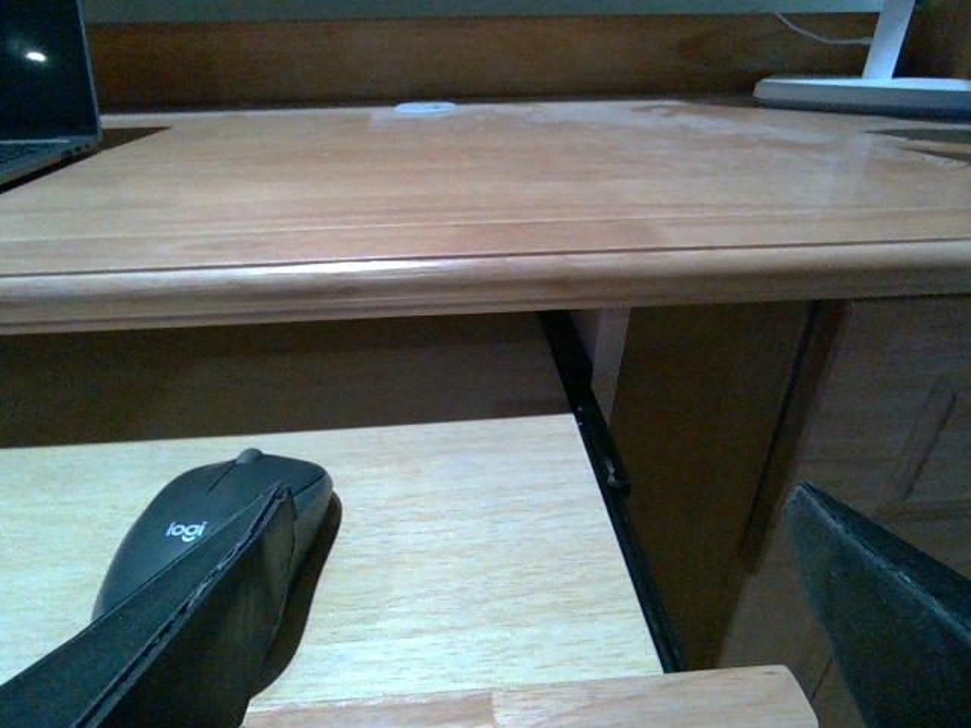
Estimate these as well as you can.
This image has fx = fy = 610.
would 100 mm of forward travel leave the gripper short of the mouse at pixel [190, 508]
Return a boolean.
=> False
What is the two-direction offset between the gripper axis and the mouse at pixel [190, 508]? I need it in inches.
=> Go 3.9 in to the left and 2.3 in down.
